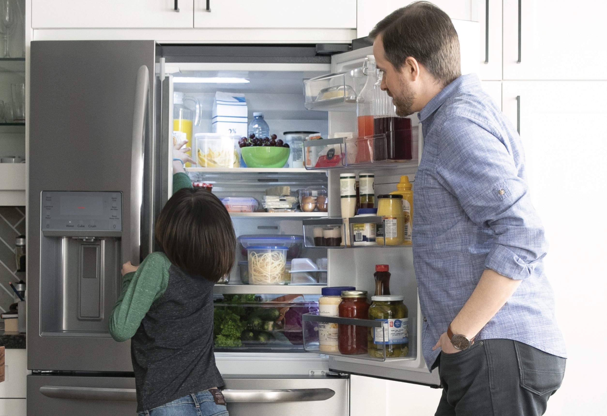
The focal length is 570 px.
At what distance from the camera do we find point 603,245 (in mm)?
2088

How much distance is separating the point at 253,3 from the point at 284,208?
2.53 feet

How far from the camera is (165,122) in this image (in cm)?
208

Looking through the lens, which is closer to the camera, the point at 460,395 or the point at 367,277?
the point at 460,395

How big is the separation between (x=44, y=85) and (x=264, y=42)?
0.79 meters

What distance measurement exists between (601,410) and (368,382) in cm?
87

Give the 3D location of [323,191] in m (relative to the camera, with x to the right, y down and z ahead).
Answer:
(0.08, -0.06, 2.21)

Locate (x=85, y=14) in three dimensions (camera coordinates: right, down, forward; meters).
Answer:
(-0.79, -0.70, 2.05)

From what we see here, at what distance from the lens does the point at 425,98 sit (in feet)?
4.25

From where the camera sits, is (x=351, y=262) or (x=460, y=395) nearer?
(x=460, y=395)

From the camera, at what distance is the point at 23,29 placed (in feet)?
7.73

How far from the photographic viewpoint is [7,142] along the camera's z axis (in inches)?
94.6

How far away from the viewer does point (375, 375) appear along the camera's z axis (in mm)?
1831

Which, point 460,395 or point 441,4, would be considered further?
point 441,4

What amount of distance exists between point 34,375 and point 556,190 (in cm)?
201

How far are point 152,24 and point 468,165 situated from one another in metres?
1.40

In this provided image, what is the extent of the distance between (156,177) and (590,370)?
173 centimetres

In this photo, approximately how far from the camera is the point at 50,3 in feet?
6.73

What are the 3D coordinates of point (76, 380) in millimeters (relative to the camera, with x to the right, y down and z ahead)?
(-800, 609, 2008)

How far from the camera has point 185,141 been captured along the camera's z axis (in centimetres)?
229

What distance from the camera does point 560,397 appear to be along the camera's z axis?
210cm
